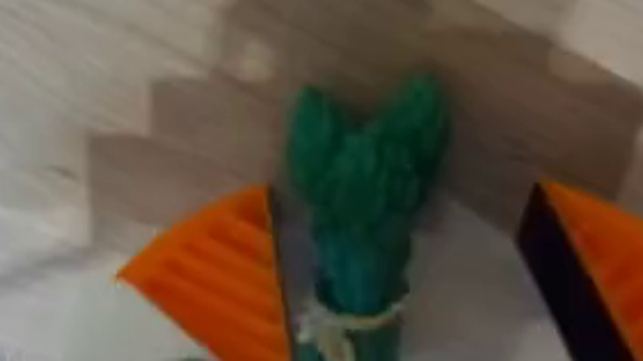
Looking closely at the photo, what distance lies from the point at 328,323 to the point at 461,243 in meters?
0.038

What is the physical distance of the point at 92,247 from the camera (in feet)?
0.658

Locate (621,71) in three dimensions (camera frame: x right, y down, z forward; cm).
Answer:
(6.4, -2.3, 19.1)

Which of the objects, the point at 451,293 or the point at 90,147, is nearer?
the point at 90,147

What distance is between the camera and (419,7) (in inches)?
6.96

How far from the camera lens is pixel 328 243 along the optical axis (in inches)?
7.22

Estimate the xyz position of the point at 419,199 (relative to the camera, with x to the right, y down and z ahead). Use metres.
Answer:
(0.021, 0.004, 0.186)

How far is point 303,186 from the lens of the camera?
0.178 metres

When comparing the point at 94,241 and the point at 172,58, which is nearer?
the point at 172,58

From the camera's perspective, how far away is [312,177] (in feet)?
0.575

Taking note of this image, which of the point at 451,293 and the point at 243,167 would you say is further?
the point at 451,293

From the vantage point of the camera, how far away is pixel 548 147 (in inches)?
7.83

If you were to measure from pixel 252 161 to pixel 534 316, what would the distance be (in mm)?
88

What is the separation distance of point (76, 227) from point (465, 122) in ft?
0.310

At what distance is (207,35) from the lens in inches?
6.87

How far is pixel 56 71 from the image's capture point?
175mm

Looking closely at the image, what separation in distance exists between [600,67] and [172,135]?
0.308 feet
